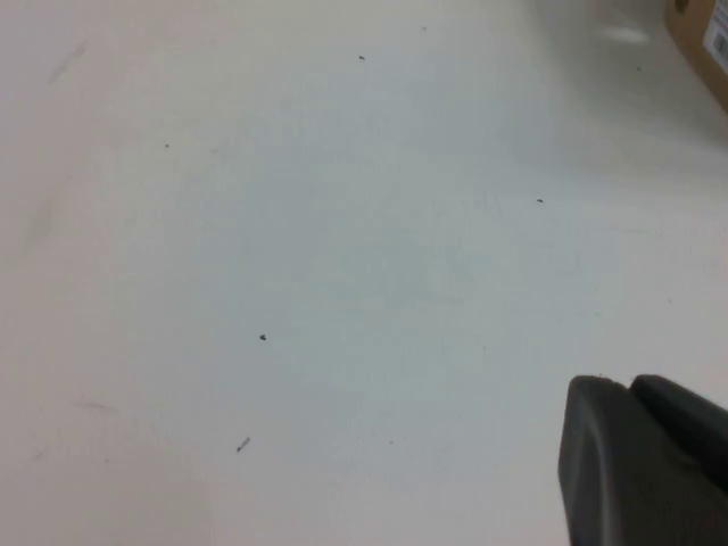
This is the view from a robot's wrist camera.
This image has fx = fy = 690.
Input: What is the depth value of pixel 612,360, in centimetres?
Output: around 28.4 cm
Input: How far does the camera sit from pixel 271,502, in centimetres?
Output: around 23.1 cm
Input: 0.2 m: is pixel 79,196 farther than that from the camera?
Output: yes
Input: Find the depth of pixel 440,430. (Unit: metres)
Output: around 0.255 m
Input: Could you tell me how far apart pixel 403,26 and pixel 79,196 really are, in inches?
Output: around 11.0 in
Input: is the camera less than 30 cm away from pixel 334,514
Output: yes
